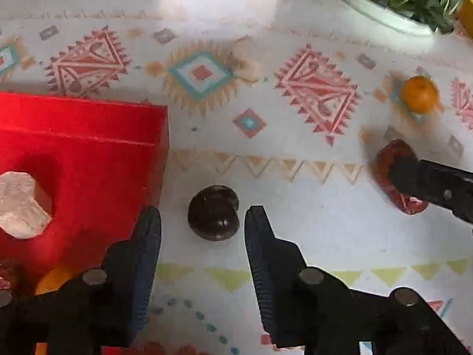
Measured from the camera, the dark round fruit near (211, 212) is 6 inches away.
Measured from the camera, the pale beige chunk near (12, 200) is 5 inches away.
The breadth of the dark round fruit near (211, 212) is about 1 inch.
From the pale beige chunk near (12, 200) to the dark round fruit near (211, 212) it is 4 inches.
